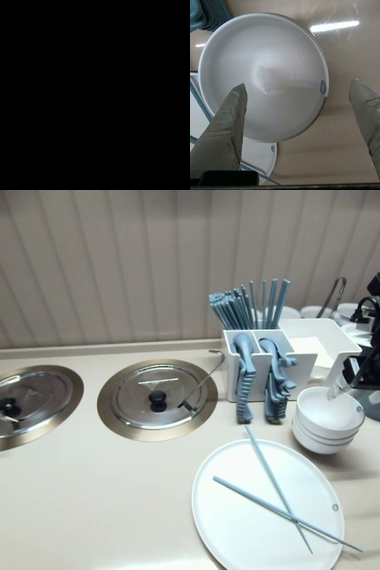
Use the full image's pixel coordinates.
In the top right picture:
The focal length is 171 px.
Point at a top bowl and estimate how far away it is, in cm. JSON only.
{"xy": [264, 65], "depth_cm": 18.6}
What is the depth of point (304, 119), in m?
0.173
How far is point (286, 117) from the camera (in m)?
0.184
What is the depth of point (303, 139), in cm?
30.3
